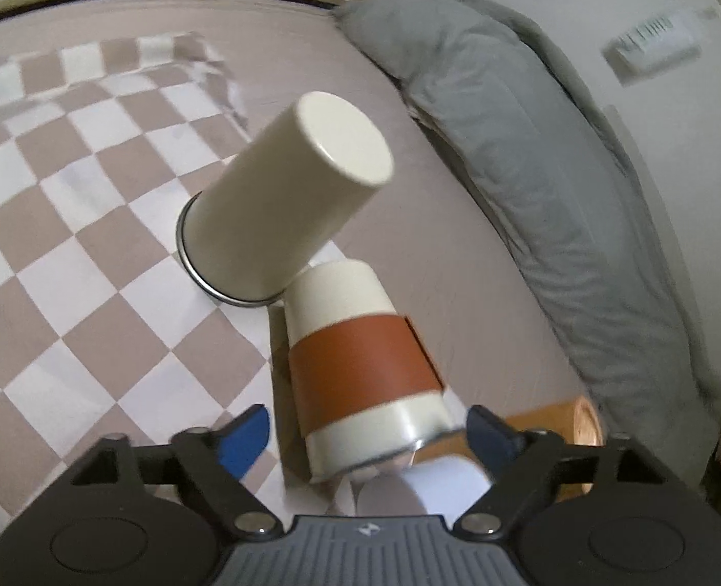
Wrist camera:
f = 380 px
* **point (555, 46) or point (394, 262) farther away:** point (555, 46)
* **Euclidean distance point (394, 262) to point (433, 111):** 39.0 centimeters
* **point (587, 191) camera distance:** 74.3 centimeters
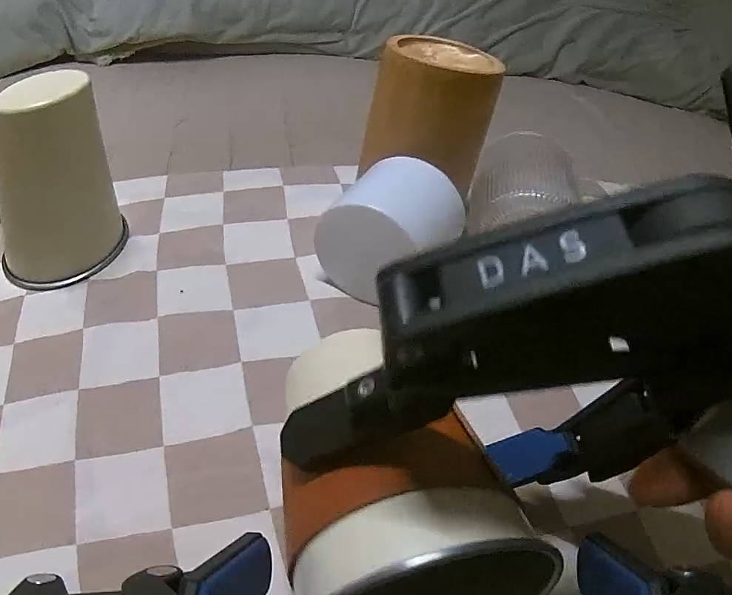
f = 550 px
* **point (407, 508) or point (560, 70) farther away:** point (560, 70)
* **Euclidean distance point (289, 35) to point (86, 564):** 84.7 centimeters
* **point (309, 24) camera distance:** 83.1 centimeters
